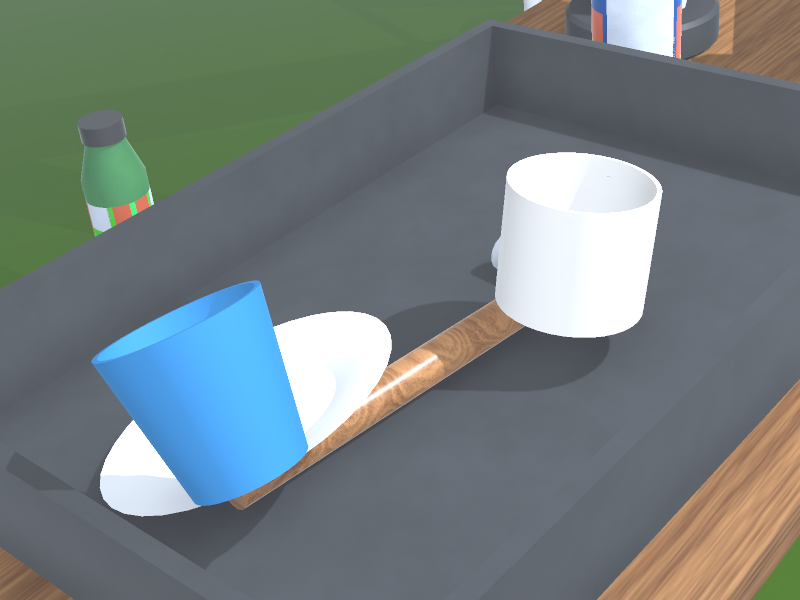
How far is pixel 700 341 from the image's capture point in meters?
0.803

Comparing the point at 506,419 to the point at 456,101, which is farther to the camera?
the point at 456,101

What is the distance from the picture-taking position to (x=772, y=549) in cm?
66.7

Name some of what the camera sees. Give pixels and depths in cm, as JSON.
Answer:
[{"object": "cup", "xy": [210, 393], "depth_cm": 60.3}]

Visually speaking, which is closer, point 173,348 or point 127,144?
point 173,348

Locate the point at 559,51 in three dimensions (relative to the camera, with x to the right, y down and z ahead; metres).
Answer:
(0.130, -0.202, 1.050)

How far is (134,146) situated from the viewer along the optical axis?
103.33 inches

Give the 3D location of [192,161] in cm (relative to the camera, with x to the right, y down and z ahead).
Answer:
(-40.8, -27.3, 254.0)

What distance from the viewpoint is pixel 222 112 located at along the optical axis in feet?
8.936

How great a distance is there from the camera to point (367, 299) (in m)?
0.881

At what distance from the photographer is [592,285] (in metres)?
0.739

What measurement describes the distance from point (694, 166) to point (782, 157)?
2.66 inches

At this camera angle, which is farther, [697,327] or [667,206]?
[667,206]

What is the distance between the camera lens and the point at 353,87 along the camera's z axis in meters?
2.767

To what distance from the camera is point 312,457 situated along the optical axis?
0.725m

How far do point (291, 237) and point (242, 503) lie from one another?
30.3 cm

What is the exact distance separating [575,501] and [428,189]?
0.457 m

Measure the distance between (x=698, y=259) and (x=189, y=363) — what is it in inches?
16.50
